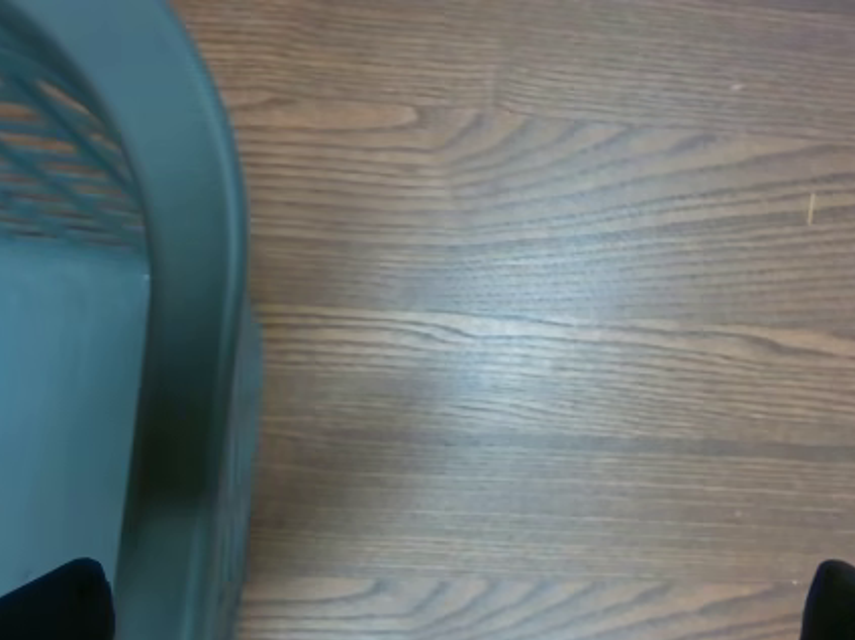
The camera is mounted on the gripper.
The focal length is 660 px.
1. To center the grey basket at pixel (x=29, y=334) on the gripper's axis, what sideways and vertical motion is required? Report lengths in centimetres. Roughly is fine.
23 cm left, 7 cm down
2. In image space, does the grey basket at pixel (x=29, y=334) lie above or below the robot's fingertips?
above
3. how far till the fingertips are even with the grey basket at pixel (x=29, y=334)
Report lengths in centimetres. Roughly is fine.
26 cm
